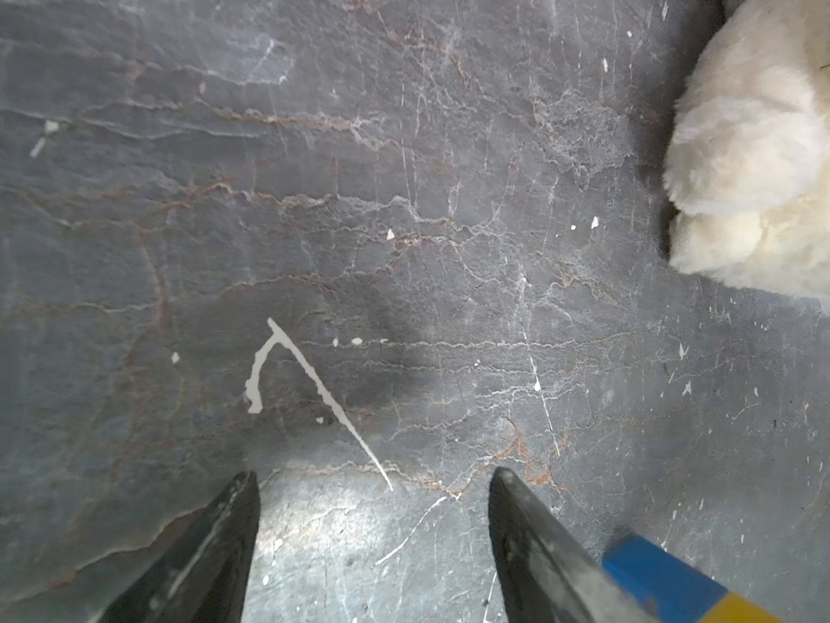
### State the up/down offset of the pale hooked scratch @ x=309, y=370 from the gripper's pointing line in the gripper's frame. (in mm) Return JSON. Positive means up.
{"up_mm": 21}

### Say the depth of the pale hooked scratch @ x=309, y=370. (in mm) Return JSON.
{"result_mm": 106}

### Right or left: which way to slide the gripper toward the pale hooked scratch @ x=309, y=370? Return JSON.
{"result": "left"}

